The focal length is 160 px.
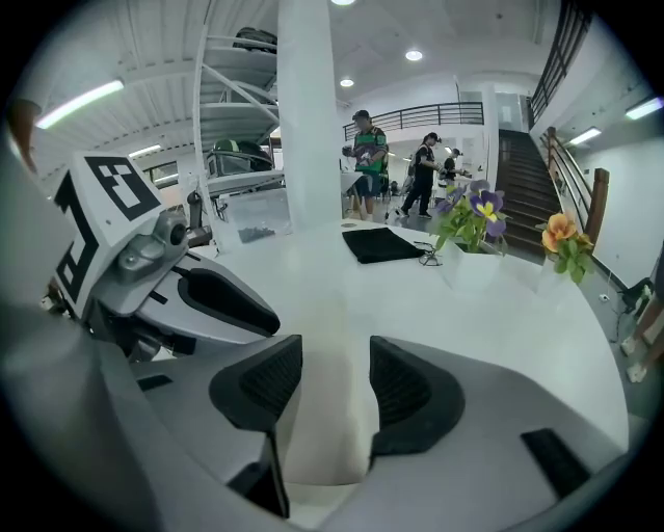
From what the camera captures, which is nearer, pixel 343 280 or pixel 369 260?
pixel 343 280

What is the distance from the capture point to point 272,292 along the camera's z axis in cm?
24.0

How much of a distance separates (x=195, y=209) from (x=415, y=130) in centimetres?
656.6

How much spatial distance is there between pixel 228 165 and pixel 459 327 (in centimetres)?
109.4

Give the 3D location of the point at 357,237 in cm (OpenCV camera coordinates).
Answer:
(6.9, -7.6, 41.1)

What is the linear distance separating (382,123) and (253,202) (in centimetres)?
669.6

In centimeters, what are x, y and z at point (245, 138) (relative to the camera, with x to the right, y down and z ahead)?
(-77.3, -112.2, 105.8)

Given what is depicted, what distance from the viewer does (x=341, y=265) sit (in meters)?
0.301

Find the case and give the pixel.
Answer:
[324, 417]

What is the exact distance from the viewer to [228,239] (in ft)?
2.806

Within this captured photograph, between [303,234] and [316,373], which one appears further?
[303,234]

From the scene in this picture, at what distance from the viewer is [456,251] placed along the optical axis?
7.21 inches

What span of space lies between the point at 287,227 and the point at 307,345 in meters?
1.023

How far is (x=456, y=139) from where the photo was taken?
3192 millimetres

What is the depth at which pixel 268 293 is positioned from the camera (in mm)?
238

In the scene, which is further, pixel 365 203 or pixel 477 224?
pixel 365 203

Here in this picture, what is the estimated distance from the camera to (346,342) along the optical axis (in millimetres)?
153

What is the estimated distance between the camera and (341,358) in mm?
137
